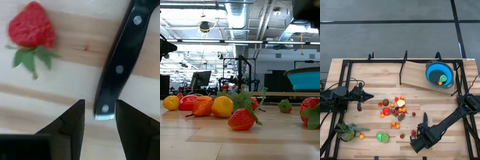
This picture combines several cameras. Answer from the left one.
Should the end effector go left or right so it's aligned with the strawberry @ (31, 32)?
left

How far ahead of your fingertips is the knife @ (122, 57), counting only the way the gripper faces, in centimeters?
About 1.5 cm, forward only.

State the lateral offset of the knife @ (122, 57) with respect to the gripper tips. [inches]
Maybe 0.7 in to the right.

